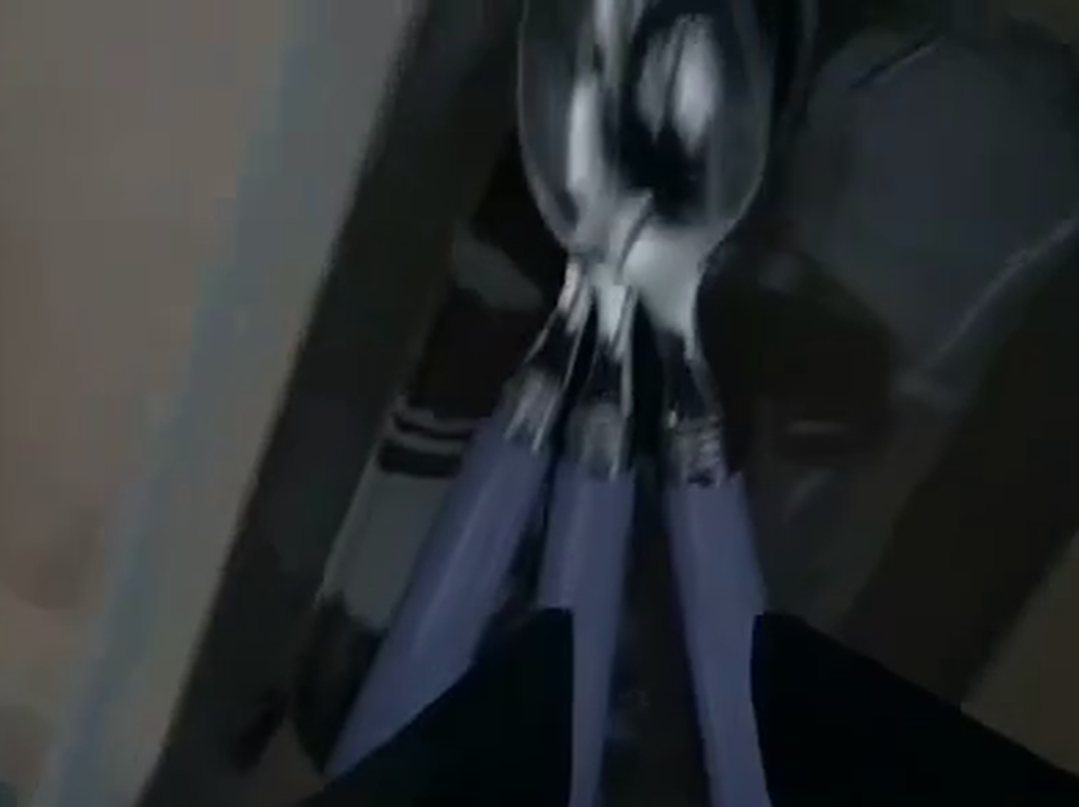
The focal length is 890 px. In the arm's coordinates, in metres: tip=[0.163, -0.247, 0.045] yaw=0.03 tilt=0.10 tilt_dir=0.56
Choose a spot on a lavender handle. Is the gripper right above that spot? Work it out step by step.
Lavender handle: at (706, 506)
Going straight down, the gripper lands at: (620, 508)
Error right in the image ~ 0.010 m
Error up in the image ~ 0.008 m
Image right, in the arm's axes = (cos(yaw), sin(yaw)) = (cos(0.03), sin(0.03)) = (1.000, 0.030)
Image up, in the arm's axes = (-sin(yaw), cos(yaw)) = (-0.030, 1.000)
Move = error right * image right + error up * image up = 0.010 * (1.000, 0.030) + 0.008 * (-0.030, 1.000) = (0.010, 0.008) m
New position = tip + move = (0.163, -0.247) + (0.010, 0.008) = (0.173, -0.239) m
Distance to move = sqrt(0.010**2 + 0.008**2) = 0.013 m
Lined up (within 0.02 m)? 0.013 < 0.02, so yes
